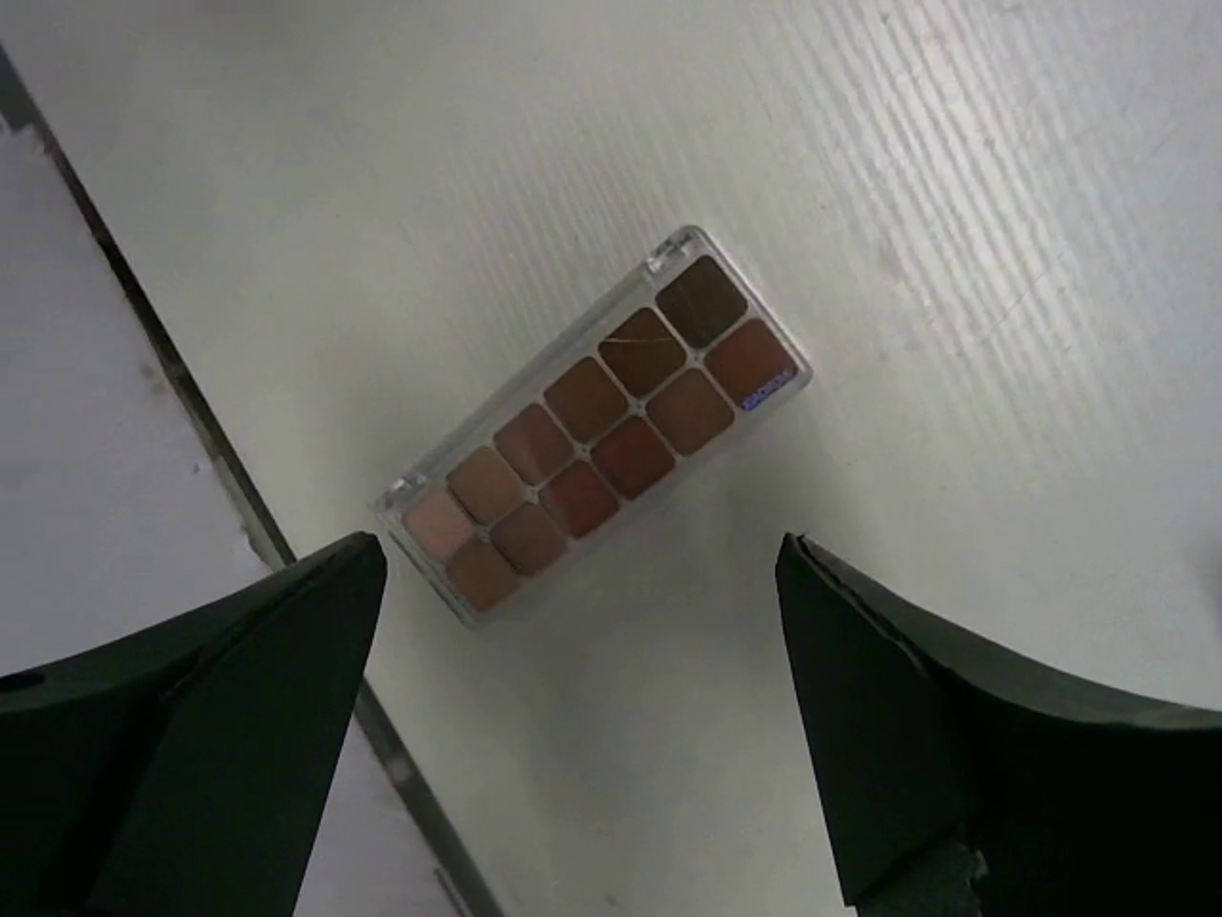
Prompt: I'd like to know the width of the multicoloured palette. Tell me briefly.
Response: Around 51 mm across.

Prompt: Estimate how far from the lens the multicoloured palette is. Answer in a sentence.
Response: I'd say 200 mm.

